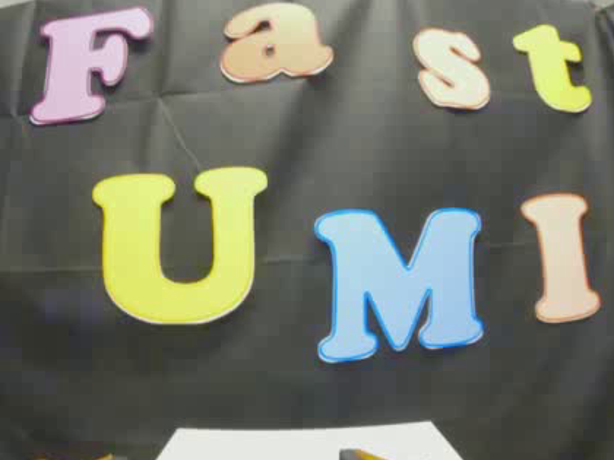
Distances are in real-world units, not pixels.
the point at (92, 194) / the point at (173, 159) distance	19 cm
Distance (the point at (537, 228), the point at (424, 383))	47 cm
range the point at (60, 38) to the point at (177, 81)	38 cm
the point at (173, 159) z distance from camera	95 cm
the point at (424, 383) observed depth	92 cm
